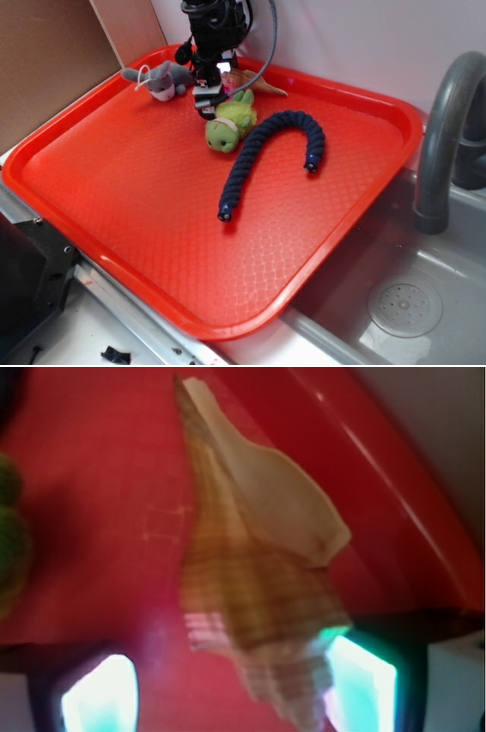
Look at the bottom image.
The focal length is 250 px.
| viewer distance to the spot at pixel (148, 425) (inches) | 3.2 |
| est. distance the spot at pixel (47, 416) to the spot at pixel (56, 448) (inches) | 0.5 |
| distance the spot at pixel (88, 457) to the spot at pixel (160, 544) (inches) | 1.6 |
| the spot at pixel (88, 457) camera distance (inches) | 3.2 |
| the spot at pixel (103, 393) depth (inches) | 3.2 |
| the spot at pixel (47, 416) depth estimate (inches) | 3.1 |
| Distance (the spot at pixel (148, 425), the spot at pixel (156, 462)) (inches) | 0.6 |
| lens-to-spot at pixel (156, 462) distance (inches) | 3.0 |
